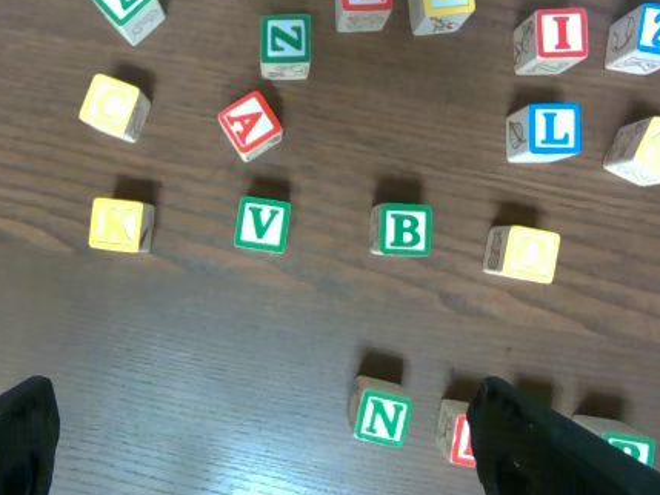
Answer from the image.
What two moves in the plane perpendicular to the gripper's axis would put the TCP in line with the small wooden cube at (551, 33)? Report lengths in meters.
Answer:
It's 0.172 m to the right and 0.049 m up.
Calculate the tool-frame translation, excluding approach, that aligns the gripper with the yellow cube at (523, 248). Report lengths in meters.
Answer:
The sideways and vertical offset from the gripper's axis to the yellow cube at (523, 248) is 0.154 m to the right and 0.064 m down.
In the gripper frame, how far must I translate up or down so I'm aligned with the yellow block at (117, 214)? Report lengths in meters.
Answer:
The up/down offset of the yellow block at (117, 214) from the tool axis, in the gripper's frame, is 0.049 m down.
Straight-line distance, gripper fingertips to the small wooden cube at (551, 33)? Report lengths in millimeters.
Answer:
302 mm away.
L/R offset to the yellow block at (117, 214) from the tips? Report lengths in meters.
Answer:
Around 0.083 m to the left.
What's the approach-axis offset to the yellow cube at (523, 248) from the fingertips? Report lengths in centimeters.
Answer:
About 18.5 cm, forward only.
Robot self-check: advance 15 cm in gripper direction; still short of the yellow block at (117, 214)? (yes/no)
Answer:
yes
